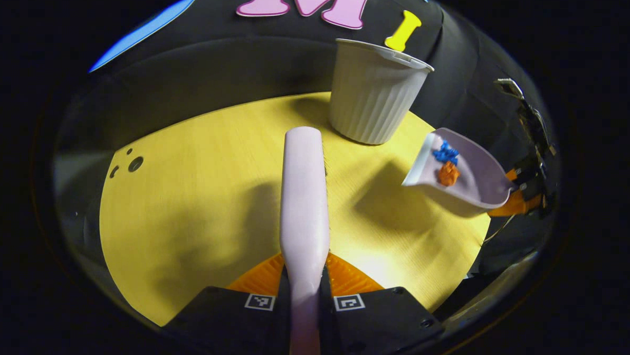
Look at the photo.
(1) How much distance separates the camera from the round yellow wooden desktop at (190, 195) in inches?
Solution: 8.2 in.
(2) how about point (262, 104), is it farther than 20 in from the camera
Yes or no?
Solution: No.
(3) In this picture, how far from the camera is point (344, 188) in inches?
Solution: 10.5 in.
(4) For the log: distance between the round yellow wooden desktop at (190, 195) and point (285, 199) in inches?
Solution: 7.7 in.
